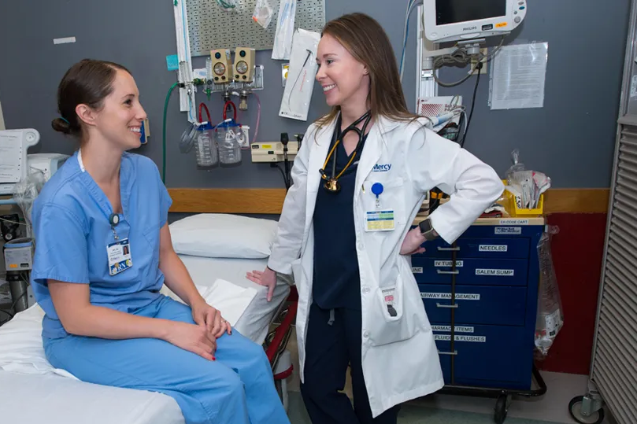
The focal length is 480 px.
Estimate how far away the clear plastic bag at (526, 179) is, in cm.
197.9
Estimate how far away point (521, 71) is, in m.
2.24
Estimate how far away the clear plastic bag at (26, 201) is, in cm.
268.6
